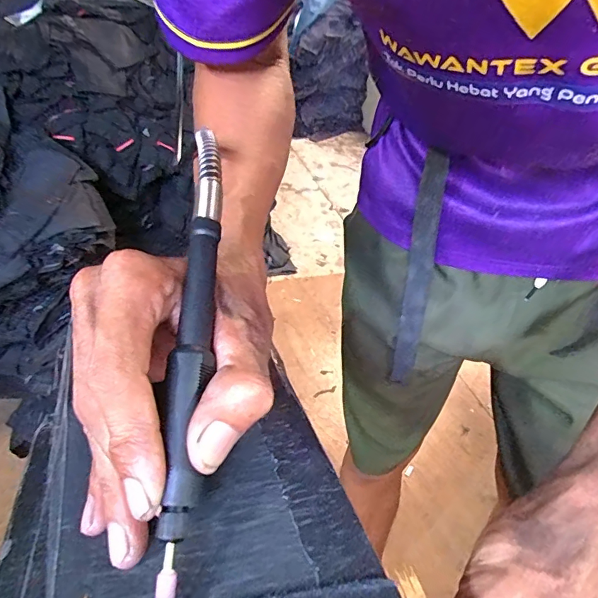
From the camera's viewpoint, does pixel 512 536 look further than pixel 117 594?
Yes

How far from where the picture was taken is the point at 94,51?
1.509 meters

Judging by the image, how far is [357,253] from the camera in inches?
20.43

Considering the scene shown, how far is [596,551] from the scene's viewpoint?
0.191m

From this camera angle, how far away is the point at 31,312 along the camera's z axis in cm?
137.4

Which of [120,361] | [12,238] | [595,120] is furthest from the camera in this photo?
[12,238]

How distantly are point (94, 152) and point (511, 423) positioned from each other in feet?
5.037

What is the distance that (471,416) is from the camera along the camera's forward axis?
1350 millimetres

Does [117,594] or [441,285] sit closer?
[117,594]

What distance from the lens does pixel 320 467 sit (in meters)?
0.197

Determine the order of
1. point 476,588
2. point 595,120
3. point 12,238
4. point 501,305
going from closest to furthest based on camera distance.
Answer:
point 476,588 < point 595,120 < point 501,305 < point 12,238

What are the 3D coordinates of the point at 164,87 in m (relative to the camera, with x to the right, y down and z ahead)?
(-0.483, -0.755, 1.601)

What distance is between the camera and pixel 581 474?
21.1 cm

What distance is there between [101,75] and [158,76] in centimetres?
19.3

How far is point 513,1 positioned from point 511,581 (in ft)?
0.784

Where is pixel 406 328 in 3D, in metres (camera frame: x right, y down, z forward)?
(0.114, 0.032, 0.471)

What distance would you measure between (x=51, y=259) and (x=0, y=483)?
2.158 ft

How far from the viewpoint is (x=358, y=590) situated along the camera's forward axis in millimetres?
155

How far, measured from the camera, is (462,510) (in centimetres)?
107.9

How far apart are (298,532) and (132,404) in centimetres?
8.3

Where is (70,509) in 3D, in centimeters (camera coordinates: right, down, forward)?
(-9.8, 9.0, 18.5)

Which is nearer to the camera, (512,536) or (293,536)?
(293,536)

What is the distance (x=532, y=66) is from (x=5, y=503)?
4.884 ft
